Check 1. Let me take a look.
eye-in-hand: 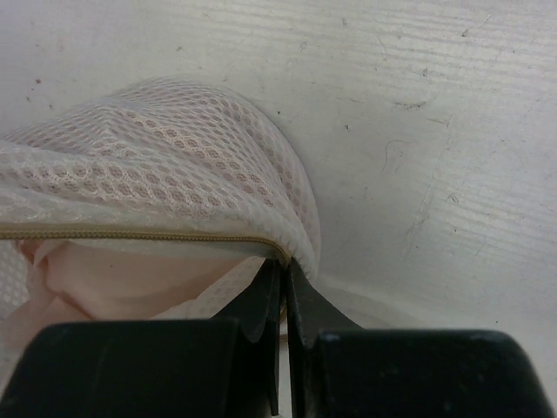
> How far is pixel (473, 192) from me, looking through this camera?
15.3 cm.
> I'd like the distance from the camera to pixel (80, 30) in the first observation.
18.7 cm.
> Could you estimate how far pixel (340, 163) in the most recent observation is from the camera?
16.7 cm.
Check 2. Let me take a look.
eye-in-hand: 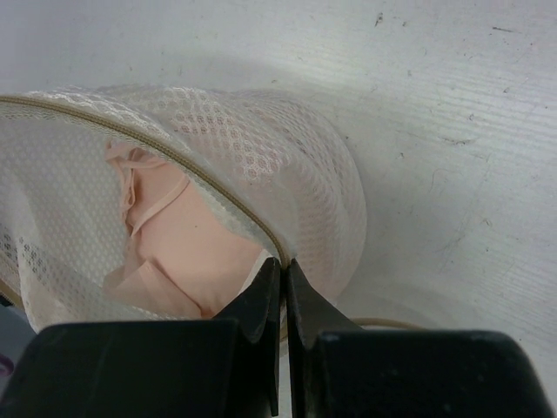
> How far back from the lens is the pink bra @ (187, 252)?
21.8 cm.
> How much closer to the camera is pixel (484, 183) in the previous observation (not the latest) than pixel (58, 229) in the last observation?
4.6 cm.
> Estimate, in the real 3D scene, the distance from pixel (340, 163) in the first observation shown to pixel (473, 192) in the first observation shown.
6.1 cm.
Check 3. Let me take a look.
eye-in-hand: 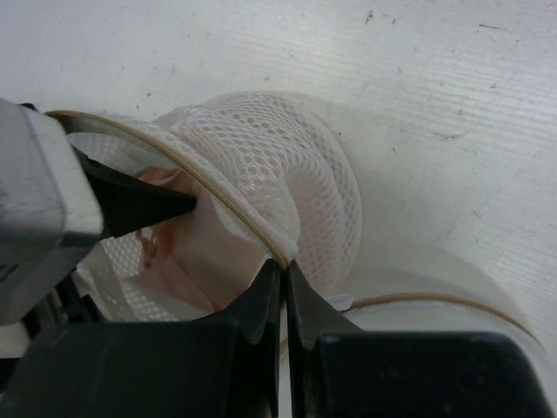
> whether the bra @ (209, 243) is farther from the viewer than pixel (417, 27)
Yes.
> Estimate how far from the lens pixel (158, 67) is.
25.6 cm.
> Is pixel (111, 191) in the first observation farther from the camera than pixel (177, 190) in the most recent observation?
No.
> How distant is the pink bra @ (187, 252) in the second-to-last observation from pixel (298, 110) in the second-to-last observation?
11.3 cm.
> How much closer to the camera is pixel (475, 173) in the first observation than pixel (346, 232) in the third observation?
5.9 cm.
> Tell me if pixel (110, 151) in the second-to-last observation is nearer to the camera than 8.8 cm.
No.
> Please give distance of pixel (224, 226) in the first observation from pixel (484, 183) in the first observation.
11.5 cm.
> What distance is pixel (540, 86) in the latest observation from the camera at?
17.0 cm.
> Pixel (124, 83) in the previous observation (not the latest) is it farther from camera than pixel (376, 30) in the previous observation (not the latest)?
Yes.
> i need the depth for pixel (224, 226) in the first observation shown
12.3 cm.
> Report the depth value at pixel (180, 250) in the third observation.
23.7 cm.
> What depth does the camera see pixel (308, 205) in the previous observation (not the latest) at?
16.4 cm.
